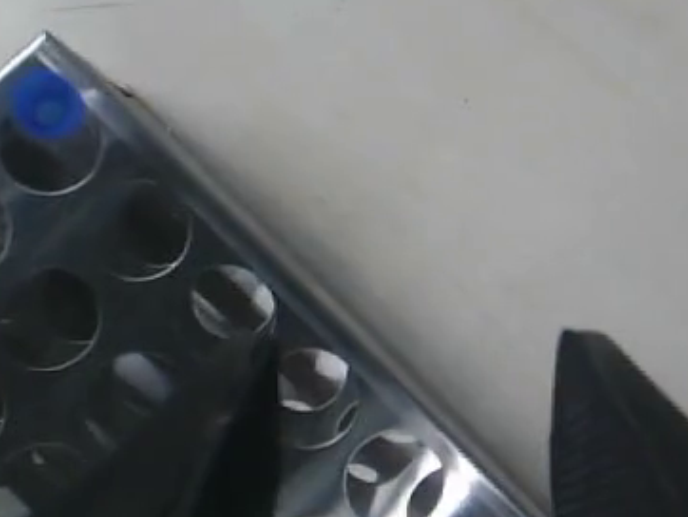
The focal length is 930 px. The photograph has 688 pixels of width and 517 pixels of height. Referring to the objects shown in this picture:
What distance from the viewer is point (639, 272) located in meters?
0.30

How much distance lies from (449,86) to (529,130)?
1.17 inches

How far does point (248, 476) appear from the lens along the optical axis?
0.339 feet

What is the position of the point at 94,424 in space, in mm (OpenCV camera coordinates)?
(-52, 34, 208)

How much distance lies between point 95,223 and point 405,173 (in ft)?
0.39

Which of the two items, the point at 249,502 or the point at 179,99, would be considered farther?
the point at 179,99

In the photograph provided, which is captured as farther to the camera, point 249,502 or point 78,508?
point 249,502

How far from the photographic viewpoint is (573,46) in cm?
29.9

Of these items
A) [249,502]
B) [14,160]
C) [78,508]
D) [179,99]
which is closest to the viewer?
[78,508]

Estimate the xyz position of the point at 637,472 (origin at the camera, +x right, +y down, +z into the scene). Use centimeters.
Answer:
(2.7, 1.9, 8.6)

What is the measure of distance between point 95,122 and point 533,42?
0.15m

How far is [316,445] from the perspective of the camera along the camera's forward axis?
0.21 m

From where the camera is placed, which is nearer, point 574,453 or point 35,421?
point 574,453

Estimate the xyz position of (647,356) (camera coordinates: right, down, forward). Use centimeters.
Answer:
(9.8, 3.2, 30.3)

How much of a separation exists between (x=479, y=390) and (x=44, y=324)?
5.65 inches

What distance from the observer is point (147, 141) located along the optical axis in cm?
20.6

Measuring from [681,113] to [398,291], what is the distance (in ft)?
0.36

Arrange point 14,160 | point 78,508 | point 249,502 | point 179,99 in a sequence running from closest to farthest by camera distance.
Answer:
point 78,508
point 249,502
point 14,160
point 179,99

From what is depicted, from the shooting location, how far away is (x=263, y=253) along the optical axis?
20.9 cm

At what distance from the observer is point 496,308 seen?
0.985 ft

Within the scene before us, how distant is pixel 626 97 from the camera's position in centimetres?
30.0

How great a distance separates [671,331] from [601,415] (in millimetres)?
222

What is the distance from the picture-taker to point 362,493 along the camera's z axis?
0.697 ft
